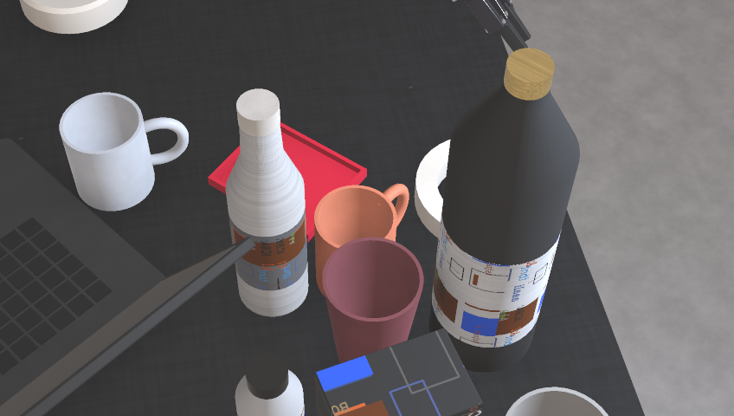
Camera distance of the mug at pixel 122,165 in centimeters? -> approximately 97.0 cm
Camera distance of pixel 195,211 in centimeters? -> approximately 101.5 cm
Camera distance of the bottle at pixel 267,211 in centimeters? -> approximately 83.5 cm
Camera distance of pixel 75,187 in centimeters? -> approximately 102.8 cm
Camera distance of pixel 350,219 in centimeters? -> approximately 96.1 cm
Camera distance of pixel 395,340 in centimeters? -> approximately 85.9 cm
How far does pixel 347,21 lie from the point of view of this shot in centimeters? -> approximately 116.8 cm
